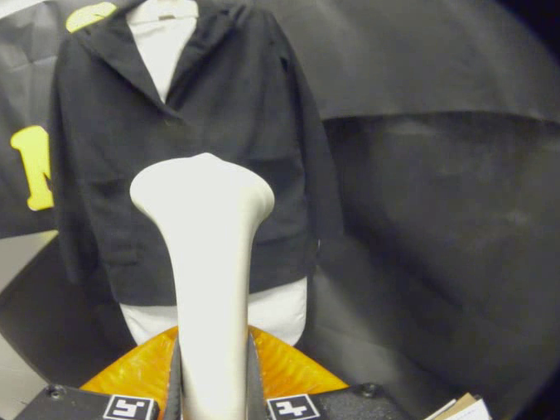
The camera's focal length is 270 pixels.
[INFO] direct distance the black jacket at (x=210, y=144)–the point at (x=38, y=379) (cm): 53.4
[INFO] distance to the point at (x=377, y=229) minus distance to the point at (x=137, y=359) (cm): 51.1
[INFO] greater camera distance (the point at (x=193, y=99), the point at (x=295, y=371)): point at (x=193, y=99)
[INFO] distance from camera to the black jacket at (x=210, y=144) (cm): 37.4
[INFO] the point at (x=38, y=379) or the point at (x=96, y=37) farther away: point at (x=96, y=37)
